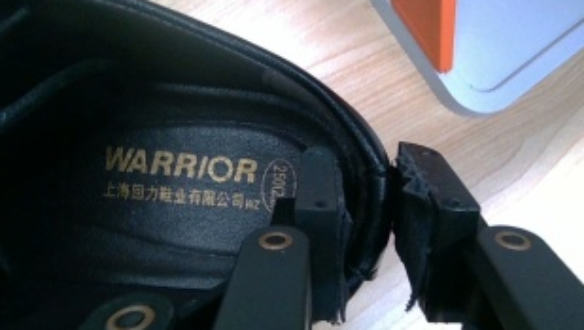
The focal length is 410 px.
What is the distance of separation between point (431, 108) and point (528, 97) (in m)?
0.05

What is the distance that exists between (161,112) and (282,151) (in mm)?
41

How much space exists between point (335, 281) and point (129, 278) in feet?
0.27

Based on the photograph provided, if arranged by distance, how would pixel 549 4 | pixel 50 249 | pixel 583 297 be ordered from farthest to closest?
pixel 549 4, pixel 50 249, pixel 583 297

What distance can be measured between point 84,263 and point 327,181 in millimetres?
91

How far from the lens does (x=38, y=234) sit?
0.442ft

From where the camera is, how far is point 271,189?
142 mm

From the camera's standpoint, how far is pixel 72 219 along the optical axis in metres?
0.14

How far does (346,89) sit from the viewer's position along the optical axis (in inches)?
7.24

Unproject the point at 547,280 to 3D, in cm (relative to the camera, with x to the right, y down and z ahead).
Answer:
(4.1, 1.8, 6.1)

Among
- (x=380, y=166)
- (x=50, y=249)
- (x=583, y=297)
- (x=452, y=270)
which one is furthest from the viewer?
(x=50, y=249)

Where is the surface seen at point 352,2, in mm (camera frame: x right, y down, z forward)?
(28, -73, 184)

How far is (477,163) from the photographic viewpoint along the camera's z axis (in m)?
0.19

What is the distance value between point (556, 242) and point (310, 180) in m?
0.16

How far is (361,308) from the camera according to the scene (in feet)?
0.60

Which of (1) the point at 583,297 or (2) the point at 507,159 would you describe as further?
(2) the point at 507,159

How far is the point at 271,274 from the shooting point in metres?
0.07

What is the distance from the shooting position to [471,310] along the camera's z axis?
0.08 metres

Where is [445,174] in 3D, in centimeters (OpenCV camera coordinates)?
(3.5, 0.2, 9.0)

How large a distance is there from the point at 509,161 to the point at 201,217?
0.14 meters

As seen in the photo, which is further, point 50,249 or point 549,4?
point 549,4

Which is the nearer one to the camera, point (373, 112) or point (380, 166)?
point (380, 166)

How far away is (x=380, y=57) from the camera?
0.608ft
